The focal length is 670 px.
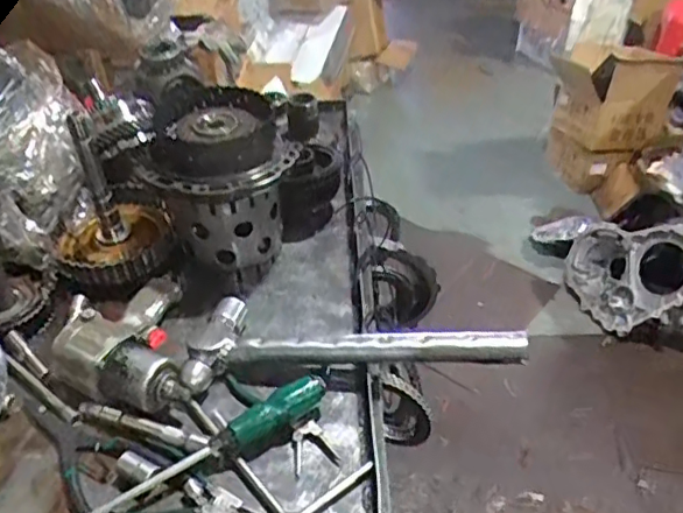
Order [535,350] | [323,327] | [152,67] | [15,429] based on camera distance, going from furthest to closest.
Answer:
[535,350]
[152,67]
[323,327]
[15,429]

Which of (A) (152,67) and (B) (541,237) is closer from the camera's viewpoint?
(A) (152,67)

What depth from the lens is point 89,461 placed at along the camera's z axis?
0.676m

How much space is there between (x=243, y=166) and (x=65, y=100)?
302 mm

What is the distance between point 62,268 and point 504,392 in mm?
1222

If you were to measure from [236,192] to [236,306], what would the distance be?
137 mm

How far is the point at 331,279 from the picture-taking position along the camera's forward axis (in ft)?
2.982

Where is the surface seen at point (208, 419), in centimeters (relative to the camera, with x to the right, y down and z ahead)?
(-14.3, 17.4, 71.6)

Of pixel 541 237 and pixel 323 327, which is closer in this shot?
pixel 323 327

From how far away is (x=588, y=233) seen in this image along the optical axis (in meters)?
2.069

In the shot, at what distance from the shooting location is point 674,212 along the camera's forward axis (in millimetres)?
1903

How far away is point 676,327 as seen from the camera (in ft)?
5.876

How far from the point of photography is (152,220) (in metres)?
0.968

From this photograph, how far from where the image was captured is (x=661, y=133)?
206.9 cm

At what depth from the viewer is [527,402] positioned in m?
1.743

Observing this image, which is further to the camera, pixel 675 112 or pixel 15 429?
pixel 675 112

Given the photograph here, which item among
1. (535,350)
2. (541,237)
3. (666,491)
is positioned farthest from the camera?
(541,237)

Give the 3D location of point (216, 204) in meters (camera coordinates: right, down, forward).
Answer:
(-0.156, -0.065, 0.831)

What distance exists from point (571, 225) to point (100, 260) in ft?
5.518

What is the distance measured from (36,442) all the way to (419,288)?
2.136 feet

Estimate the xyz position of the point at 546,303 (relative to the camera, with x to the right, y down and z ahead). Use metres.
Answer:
(0.628, 0.145, 2.049)

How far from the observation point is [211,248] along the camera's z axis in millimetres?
884

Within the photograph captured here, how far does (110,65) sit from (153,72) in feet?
0.949
